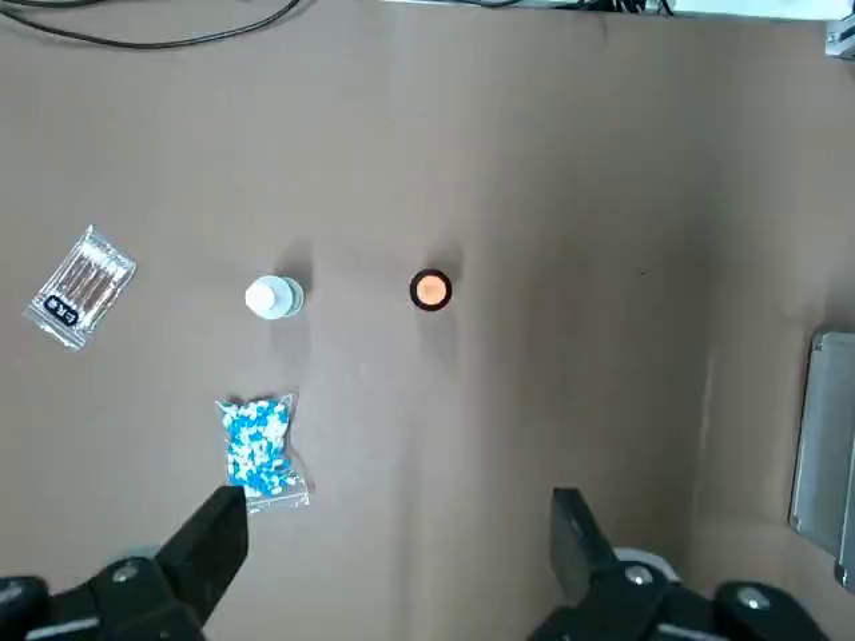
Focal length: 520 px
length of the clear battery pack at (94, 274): 5.0 in
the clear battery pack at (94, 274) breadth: 2.9 in
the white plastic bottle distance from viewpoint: 20.0 in
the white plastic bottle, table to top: 3.9 in
